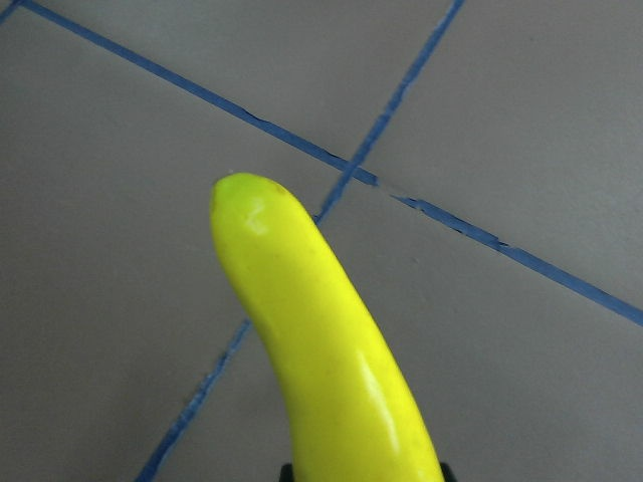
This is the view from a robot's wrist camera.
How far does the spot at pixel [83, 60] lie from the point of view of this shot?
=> Looks like 44.3 cm.
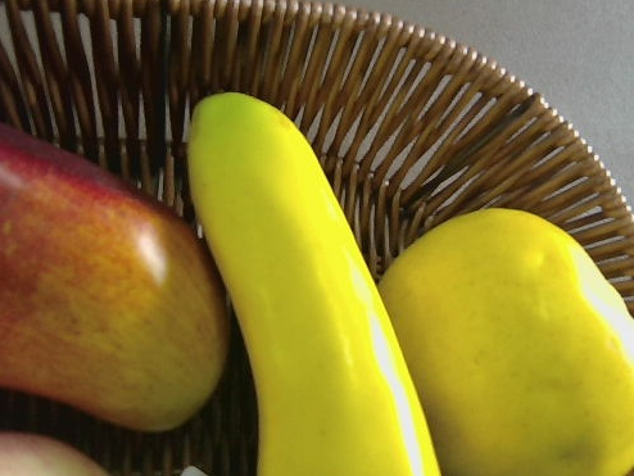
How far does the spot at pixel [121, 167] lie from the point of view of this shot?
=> Looks like 17.7 cm.
